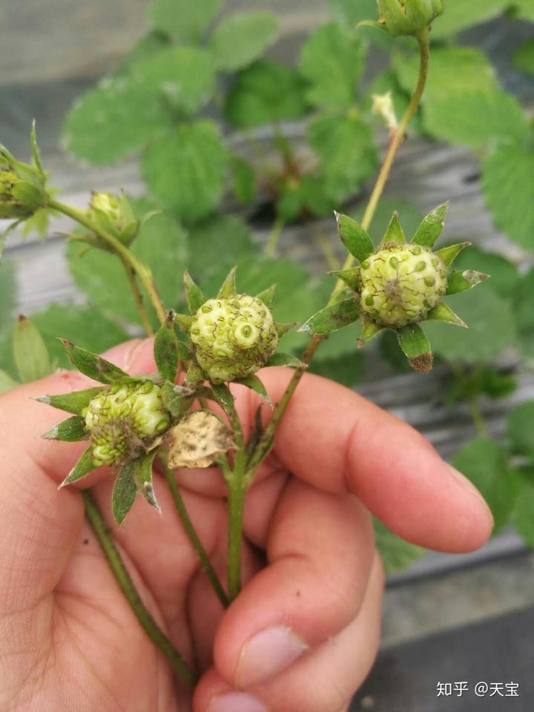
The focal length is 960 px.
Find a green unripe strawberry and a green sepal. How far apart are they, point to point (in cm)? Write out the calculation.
Green unripe strawberry: pixel (124, 421), depth ≈ 16.3 cm
Green sepal: pixel (169, 349), depth ≈ 16.7 cm
Difference in the image plane ≈ 1.4 cm
Depth difference = 16.7 − 16.3 = 0.4 cm
Total distance = √(difference in the image plane² + depth difference²) = √(1.4² + 0.4²) = 1.5 cm
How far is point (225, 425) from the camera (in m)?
0.17
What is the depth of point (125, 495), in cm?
16.5
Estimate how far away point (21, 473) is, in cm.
17.8
